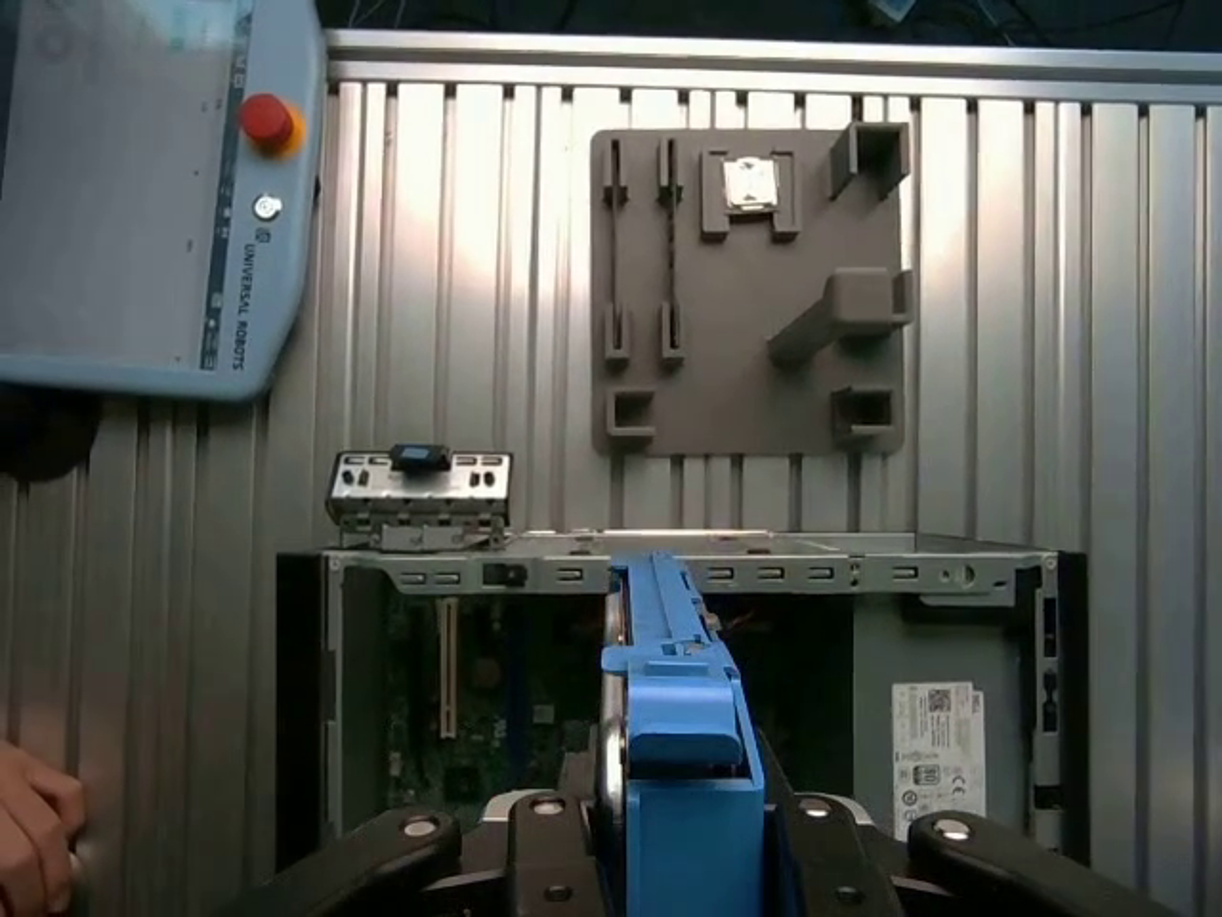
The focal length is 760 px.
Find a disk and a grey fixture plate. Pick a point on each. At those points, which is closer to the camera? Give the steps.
Disk: pixel (669, 709), depth ≈ 11.2 cm
Grey fixture plate: pixel (745, 287), depth ≈ 50.2 cm
Comparison: 11.2 < 50.2
Closer: disk
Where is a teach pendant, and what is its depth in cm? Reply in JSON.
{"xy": [134, 191], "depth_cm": 47.4}
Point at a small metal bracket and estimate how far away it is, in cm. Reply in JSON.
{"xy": [422, 488], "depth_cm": 37.0}
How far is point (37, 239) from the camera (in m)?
0.471
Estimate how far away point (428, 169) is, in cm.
51.0
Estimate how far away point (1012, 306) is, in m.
0.513
